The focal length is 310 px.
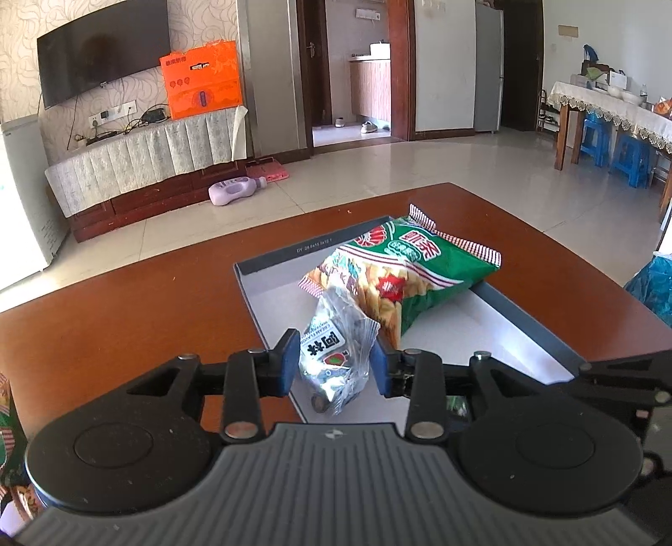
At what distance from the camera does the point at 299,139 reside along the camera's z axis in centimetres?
208.4

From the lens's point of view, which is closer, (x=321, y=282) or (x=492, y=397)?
(x=492, y=397)

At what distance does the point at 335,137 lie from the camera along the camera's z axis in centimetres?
268.5

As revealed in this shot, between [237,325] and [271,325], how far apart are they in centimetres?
3.7

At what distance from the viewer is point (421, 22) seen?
6.252 ft

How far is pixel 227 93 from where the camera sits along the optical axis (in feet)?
4.59

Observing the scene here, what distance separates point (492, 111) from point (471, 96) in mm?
374

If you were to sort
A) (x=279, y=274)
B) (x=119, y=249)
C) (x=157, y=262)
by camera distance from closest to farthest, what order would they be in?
(x=279, y=274) < (x=157, y=262) < (x=119, y=249)

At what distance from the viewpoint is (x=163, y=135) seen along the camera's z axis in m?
1.35

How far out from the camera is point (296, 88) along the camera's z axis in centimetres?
187.2

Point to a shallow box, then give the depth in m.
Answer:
(525, 332), 0.201 m

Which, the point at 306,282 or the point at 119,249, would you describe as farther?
the point at 119,249

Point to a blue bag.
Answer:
(655, 290)

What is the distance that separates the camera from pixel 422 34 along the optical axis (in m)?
1.97

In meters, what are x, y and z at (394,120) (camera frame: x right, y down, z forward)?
(0.516, -1.242, 2.503)

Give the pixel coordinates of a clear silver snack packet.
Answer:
(336, 357)

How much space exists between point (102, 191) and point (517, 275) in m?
1.87

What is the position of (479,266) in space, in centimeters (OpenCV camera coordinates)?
(10.8, 0.3, 21.7)

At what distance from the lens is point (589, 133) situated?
7.258ft

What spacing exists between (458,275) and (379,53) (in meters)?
3.05
